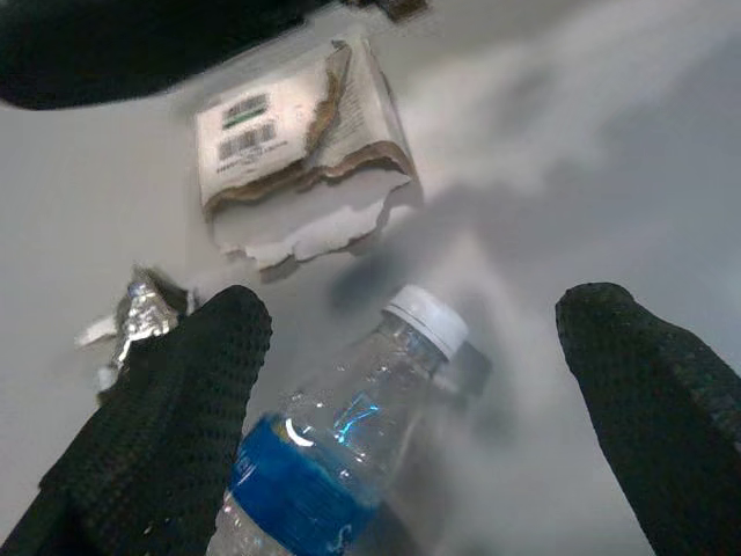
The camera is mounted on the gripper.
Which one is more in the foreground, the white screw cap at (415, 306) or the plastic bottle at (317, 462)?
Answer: plastic bottle
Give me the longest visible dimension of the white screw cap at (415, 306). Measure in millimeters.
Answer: 28
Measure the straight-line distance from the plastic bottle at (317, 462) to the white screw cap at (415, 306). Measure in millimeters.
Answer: 60
